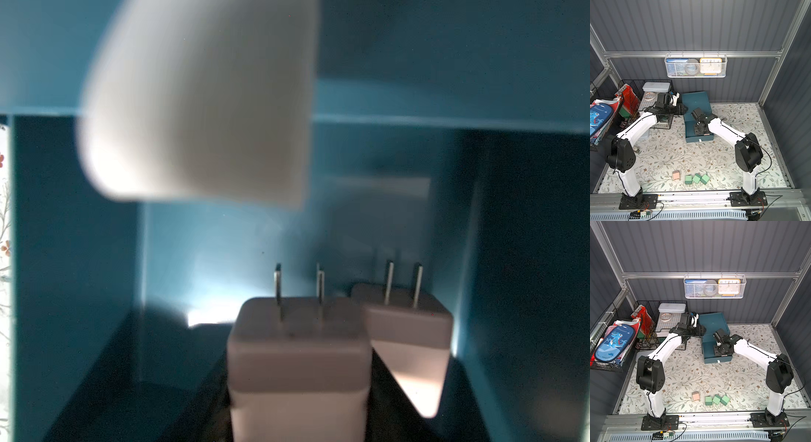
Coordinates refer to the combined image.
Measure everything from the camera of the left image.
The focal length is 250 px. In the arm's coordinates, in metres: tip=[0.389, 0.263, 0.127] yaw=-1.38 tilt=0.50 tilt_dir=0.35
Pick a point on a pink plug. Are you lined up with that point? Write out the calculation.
Pink plug: pixel (295, 344)
Going straight down, the gripper lands at: (305, 358)
Gap right in the picture ≈ -0.001 m
Gap up in the picture ≈ 0.016 m
Picture right, in the arm's axes = (cos(yaw), sin(yaw)) = (cos(-1.38), sin(-1.38)) = (0.190, -0.982)
Picture up, in the arm's axes = (-sin(yaw), cos(yaw)) = (0.982, 0.190)
Move = gap right × picture right + gap up × picture up = -0.001 × (0.190, -0.982) + 0.016 × (0.982, 0.190) = (0.016, 0.004) m
Goal = tip + move = (0.389, 0.263) + (0.016, 0.004) = (0.405, 0.267) m
Distance to move = √(0.016² + 0.004²) = 0.016 m
Lined up (within 0.02 m)? 0.016 < 0.02, so yes
